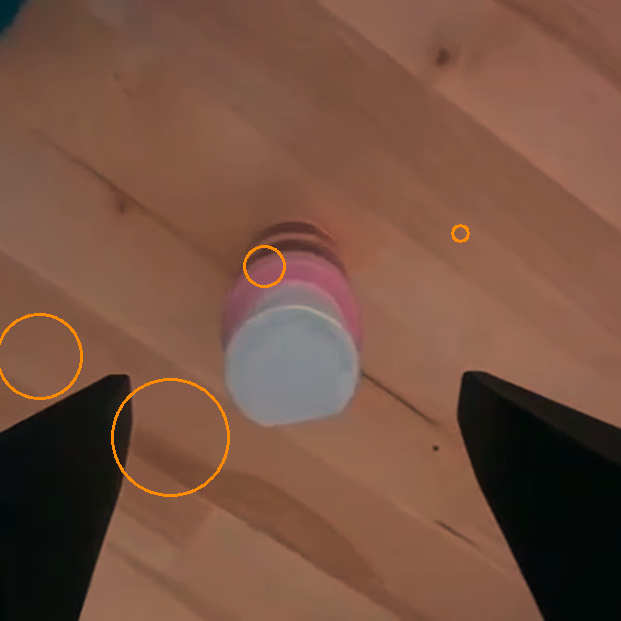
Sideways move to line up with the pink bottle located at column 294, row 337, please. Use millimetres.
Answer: Left by 3 mm
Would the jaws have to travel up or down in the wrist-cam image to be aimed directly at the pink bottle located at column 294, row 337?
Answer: Up
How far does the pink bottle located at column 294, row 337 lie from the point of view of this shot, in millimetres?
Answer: 106 mm
